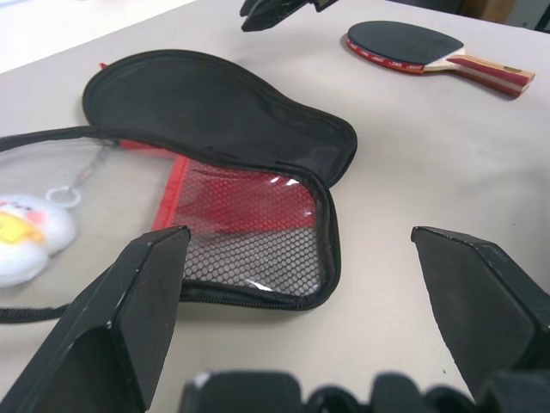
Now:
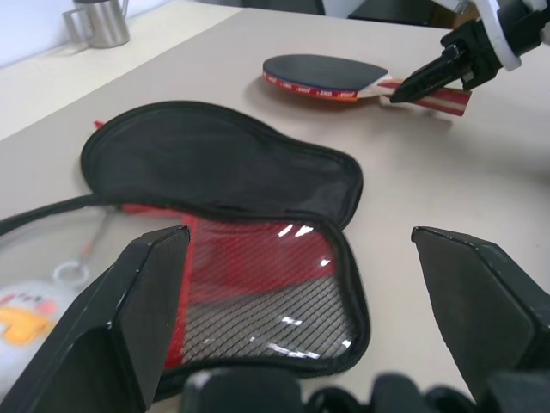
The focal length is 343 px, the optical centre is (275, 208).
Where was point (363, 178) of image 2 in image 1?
[357, 145]
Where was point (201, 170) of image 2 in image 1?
[200, 119]
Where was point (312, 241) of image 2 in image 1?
[297, 194]
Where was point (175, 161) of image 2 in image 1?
[176, 107]
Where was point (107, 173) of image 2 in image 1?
[108, 109]
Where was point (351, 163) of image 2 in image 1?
[347, 130]
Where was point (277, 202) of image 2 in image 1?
[270, 156]
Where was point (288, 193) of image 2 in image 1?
[282, 149]
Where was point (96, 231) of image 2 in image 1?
[91, 161]
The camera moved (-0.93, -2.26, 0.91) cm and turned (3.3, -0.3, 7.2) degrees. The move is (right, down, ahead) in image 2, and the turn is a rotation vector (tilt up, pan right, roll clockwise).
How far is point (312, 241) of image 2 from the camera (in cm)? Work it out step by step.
Match in image 1: (297, 194)
Lens distortion: small
Without the rotation = (297, 194) rotated by (-3.3, 0.3, -7.2) degrees = (298, 211)
Shift in y = 211 - 241 = -30 px
Pixels from centre = 211 - 208 = 3 px
Depth = (focal length * move down - pixels from centre * move ahead) / shift = (343 * (-2.26) - 3 * 0.91) / (-30) = (-775.18 - 2.73) / (-30) = -777.91 / (-30) = 25.9 cm
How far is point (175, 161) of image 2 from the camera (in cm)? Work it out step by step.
Match in image 1: (176, 107)
Lens distortion: small
Without the rotation = (176, 107) rotated by (-3.3, 0.3, -7.2) degrees = (169, 141)
Shift in y = 141 - 161 = -20 px
Pixels from centre = 141 - 208 = -67 px
Depth = (focal length * move down - pixels from centre * move ahead) / shift = (343 * (-2.26) - (-67) * 0.91) / (-20) = (-775.18 - (-60.97)) / (-20) = -714.21 / (-20) = 35.7 cm
